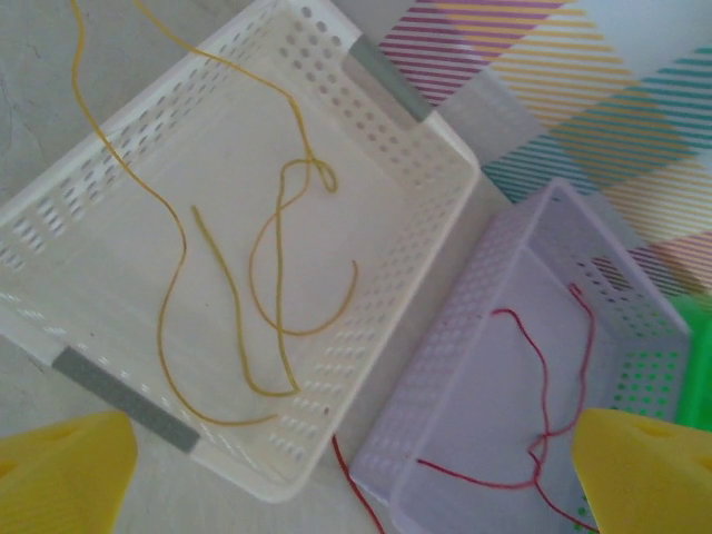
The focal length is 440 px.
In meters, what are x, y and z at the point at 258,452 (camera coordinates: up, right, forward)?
(-0.126, -0.063, 0.299)

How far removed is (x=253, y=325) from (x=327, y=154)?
0.16 metres

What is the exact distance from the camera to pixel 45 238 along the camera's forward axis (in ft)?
0.85

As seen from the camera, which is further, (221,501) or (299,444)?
(221,501)

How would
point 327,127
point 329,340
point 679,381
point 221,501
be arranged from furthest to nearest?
1. point 679,381
2. point 327,127
3. point 329,340
4. point 221,501

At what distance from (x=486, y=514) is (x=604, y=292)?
26.9 cm

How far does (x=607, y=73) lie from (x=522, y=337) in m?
0.26

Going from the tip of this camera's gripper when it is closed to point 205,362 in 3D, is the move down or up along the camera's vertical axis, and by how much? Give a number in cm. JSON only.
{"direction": "down", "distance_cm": 3.2}

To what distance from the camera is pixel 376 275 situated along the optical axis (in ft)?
1.21

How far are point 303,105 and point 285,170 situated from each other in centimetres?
6.6

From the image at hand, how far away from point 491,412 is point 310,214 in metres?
0.26

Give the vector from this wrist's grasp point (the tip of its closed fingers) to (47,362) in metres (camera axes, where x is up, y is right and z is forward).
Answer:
(-0.009, -0.143, 0.111)

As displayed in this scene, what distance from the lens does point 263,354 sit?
0.33m

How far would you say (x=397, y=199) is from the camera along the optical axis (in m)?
0.41

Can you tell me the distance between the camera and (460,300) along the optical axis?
396mm

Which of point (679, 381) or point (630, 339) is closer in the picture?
point (679, 381)

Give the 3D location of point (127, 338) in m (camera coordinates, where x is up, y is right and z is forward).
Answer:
(-0.047, -0.149, 0.291)

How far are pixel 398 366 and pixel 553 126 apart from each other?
27.3 centimetres

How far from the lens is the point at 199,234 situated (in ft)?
1.07

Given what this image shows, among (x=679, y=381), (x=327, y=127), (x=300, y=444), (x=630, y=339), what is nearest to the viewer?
(x=300, y=444)

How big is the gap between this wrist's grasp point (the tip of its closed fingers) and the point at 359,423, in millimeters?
281

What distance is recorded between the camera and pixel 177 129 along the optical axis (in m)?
0.33

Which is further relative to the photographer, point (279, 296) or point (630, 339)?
point (630, 339)

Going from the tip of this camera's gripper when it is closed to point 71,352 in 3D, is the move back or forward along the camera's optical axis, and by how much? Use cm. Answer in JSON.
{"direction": "forward", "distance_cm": 11.5}

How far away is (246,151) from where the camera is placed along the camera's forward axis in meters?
0.35

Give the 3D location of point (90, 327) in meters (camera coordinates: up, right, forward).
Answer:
(-0.039, -0.169, 0.282)

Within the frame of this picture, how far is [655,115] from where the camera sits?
0.36 meters
